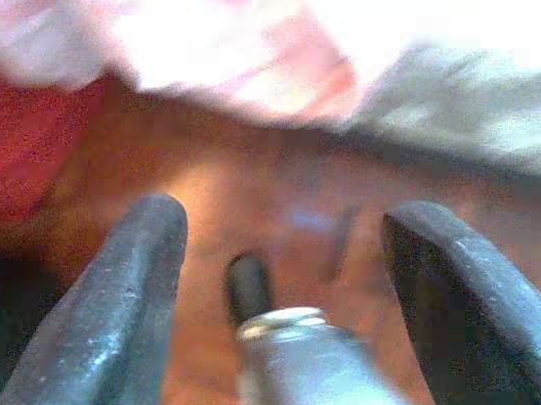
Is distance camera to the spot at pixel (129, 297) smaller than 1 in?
No
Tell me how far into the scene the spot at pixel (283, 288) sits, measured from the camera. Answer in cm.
66.1 cm
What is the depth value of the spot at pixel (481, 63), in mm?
304 mm
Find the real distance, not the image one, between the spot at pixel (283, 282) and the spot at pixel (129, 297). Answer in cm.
61.2 cm
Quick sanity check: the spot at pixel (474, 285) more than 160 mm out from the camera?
No
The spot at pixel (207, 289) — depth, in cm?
65.8 cm
